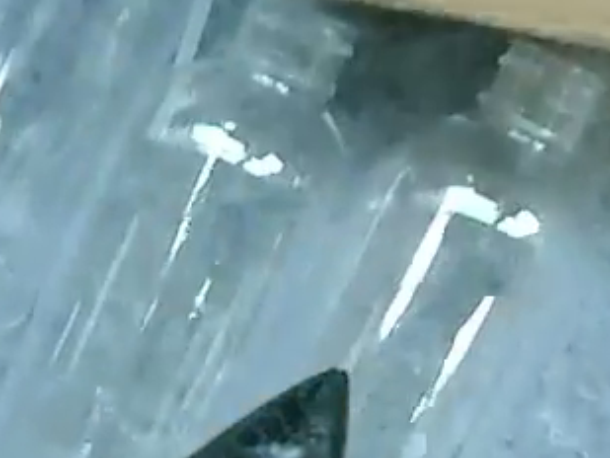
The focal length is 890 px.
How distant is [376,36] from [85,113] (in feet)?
0.194

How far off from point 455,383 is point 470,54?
65 millimetres

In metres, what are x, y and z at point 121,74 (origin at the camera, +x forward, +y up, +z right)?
(0.179, 0.030, -0.035)

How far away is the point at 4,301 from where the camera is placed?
194 millimetres

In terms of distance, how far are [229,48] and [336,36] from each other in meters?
0.021

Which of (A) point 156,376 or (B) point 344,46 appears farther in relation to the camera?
(A) point 156,376

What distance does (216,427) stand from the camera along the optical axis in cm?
18.9

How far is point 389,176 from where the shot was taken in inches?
6.70

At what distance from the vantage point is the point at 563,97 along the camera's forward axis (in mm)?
160

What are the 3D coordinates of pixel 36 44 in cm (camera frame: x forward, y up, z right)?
(18.2, 3.6, -5.1)

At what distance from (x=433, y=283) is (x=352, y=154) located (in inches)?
1.16

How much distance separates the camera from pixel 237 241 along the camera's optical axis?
0.180 m

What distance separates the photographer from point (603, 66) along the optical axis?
0.157 m

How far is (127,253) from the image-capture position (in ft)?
0.608

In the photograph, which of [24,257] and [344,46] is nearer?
[344,46]

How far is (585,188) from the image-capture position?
16.2cm

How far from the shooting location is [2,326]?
195 millimetres

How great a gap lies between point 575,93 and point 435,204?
34 millimetres

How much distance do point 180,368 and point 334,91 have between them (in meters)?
0.065

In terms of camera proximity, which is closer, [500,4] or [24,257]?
[500,4]

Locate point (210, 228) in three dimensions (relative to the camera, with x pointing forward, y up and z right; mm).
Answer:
(180, 0, -18)
